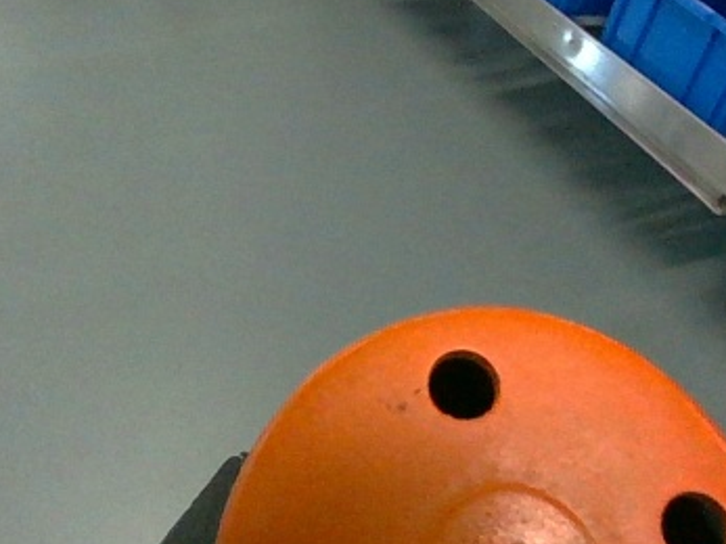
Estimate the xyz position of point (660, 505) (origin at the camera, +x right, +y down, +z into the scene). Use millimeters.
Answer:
(24, 19, 67)

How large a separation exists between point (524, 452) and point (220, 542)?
0.03 metres

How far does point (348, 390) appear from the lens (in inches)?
2.77

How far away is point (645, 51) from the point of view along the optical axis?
146.0cm

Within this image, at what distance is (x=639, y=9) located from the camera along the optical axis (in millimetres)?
1460

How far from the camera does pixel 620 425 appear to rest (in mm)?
68

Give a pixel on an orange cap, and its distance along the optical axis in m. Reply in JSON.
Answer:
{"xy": [503, 538], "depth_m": 0.065}

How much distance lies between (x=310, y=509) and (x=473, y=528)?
0.51 inches

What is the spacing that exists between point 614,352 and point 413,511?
0.02 m

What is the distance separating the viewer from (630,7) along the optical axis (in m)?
1.48

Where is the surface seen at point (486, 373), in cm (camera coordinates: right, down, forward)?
(1.0, 0.9, 7.0)

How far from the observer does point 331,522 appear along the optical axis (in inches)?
2.65

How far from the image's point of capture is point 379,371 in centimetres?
7.1

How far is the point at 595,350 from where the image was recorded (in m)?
0.07

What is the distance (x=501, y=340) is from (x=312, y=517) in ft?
0.07
